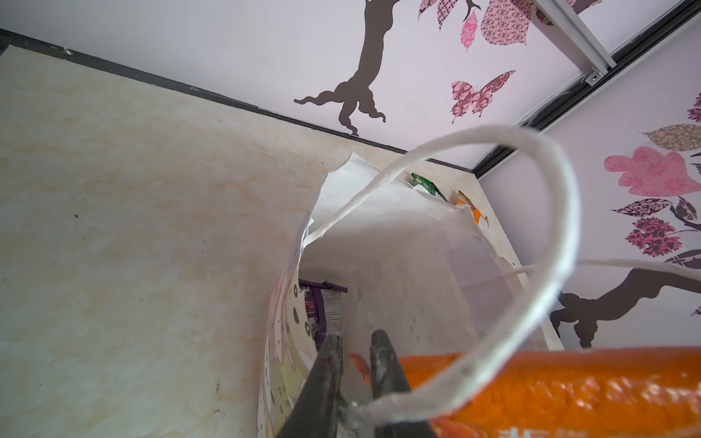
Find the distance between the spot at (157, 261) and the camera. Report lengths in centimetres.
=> Approx. 31 cm.
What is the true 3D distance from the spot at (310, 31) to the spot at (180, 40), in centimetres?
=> Approx. 23 cm.
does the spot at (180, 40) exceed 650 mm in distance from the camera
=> No.
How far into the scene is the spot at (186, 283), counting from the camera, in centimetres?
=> Approx. 32 cm.
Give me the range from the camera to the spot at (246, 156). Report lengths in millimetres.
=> Approx. 460 mm.
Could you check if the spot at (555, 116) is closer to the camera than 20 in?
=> No.
